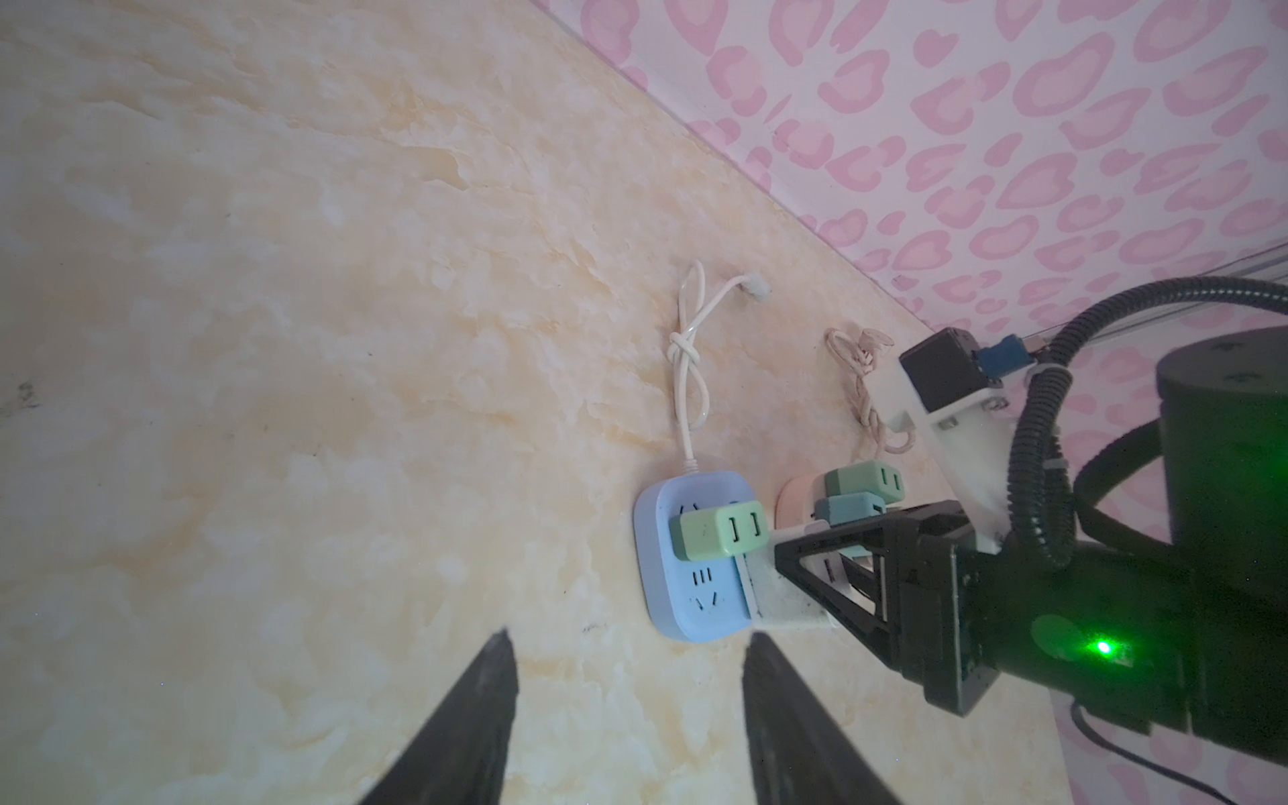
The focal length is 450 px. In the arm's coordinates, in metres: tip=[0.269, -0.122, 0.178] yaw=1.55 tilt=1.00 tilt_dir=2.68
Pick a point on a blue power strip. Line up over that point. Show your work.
Blue power strip: at (669, 599)
Where the gripper would land: (434, 632)
Offset right in the image: about 0.125 m
Offset up in the image: about 0.014 m
Image right, in the arm's axes = (cos(yaw), sin(yaw)) = (cos(1.55), sin(1.55)) = (0.021, 1.000)
Image up, in the arm's axes = (-sin(yaw), cos(yaw)) = (-1.000, 0.021)
Move = offset right * image right + offset up * image up = 0.125 * (0.021, 1.000) + 0.014 * (-1.000, 0.021) = (-0.011, 0.125) m
Goal = tip + move = (0.269, -0.122) + (-0.011, 0.125) = (0.258, 0.003) m
Length of the move = sqrt((-0.011)^2 + 0.125^2) = 0.125 m
Lined up to begin with (within 0.02 m)? 0.125 >= 0.02, so no
